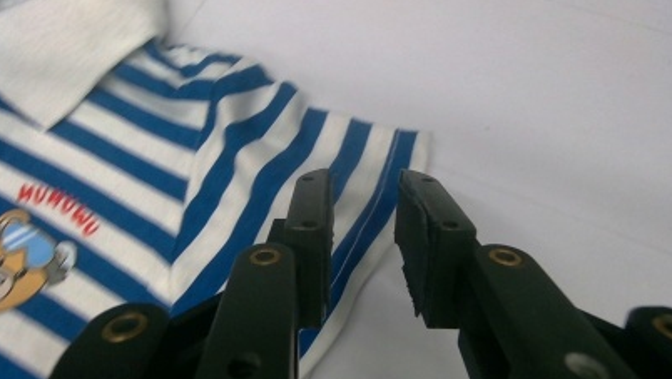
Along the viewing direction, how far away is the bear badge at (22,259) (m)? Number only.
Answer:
0.133
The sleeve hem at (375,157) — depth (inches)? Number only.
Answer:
5.7
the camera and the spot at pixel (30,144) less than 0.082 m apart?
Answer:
No
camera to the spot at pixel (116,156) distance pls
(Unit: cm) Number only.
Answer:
14.6
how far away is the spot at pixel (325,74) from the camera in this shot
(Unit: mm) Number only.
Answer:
157
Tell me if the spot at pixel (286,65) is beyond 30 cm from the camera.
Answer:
No
